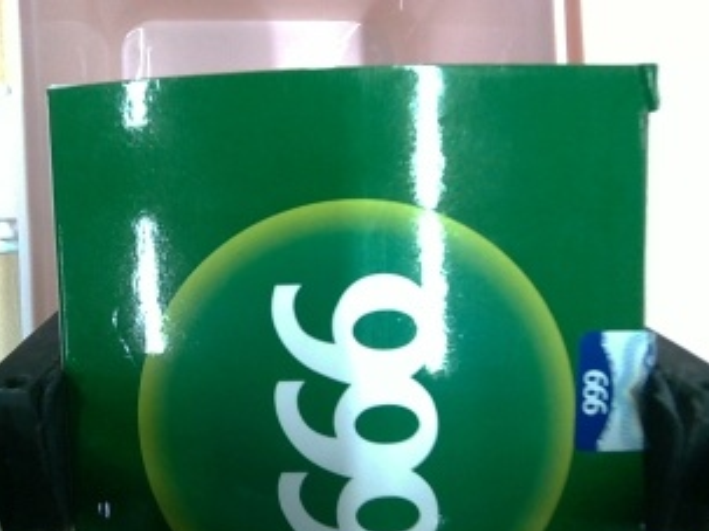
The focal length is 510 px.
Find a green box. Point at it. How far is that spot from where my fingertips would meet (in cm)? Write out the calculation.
Where the fingertips would meet: pixel (324, 310), depth ≈ 11.2 cm
Green box: pixel (352, 232), depth ≈ 6.5 cm
Forward = object depth - fingertip depth = 6.5 - 11.2 = -4.7 cm
Right of the fingertips ≈ 0.0 cm
Down from the fingertips ≈ -1.3 cm
Distance = √(forward² + right² + down²) = √((-4.7)² + 0.0² + (-1.3)²) = 4.9 cm
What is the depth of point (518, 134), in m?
0.064
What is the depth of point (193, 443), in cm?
6.9
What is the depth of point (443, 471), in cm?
6.9
